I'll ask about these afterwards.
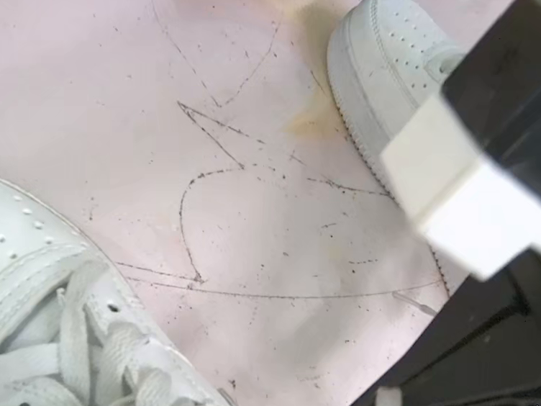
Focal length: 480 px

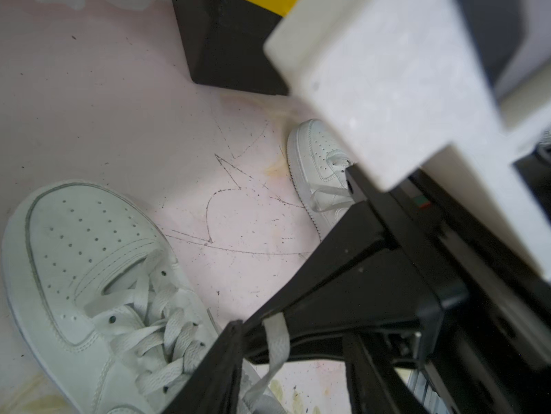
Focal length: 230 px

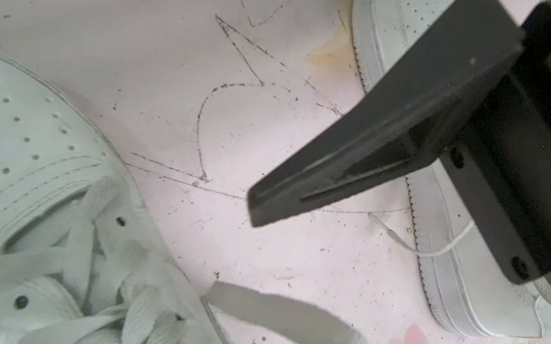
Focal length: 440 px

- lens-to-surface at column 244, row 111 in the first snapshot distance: 30.5 centimeters.
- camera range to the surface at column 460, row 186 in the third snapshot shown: 14.8 centimeters.
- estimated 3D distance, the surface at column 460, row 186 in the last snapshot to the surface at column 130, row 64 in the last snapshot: 19.1 centimeters.
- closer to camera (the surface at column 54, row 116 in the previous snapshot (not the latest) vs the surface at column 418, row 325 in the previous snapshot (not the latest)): The surface at column 418, row 325 in the previous snapshot (not the latest).
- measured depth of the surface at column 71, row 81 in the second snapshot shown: 23.1 centimeters.
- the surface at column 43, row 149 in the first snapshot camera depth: 24.1 centimeters.
